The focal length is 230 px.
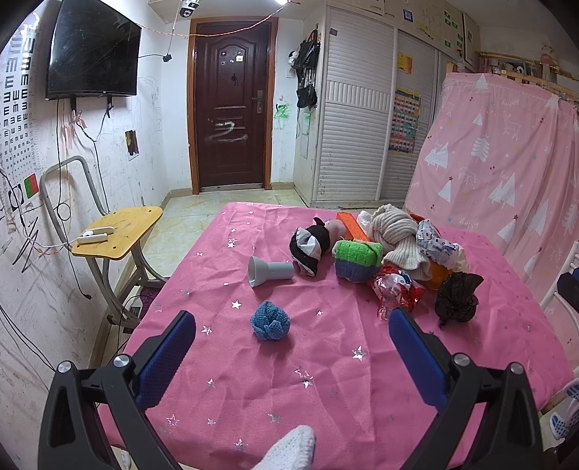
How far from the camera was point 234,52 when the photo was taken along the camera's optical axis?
6.035 feet

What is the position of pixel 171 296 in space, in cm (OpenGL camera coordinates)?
(-13.1, -6.7, -22.8)

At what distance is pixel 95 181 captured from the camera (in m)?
0.889

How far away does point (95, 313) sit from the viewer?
0.763m

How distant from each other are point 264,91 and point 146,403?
262.4cm

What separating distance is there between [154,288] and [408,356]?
1259 millimetres

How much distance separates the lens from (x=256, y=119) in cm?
227.8

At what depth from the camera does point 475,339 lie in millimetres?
182

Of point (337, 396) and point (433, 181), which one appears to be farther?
point (433, 181)

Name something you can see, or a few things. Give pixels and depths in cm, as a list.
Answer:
- tablecloth (327, 367): 17.1 cm

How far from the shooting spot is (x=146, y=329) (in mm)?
185

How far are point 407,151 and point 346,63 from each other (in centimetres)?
114.7

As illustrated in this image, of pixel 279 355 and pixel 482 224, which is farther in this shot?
pixel 482 224

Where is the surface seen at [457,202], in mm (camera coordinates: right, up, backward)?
(1157, 241, -1301)

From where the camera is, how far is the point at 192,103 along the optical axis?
1.973m

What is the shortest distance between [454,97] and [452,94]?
3.3 centimetres

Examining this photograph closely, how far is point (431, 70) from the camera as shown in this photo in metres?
1.715

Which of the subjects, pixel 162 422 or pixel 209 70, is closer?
pixel 162 422
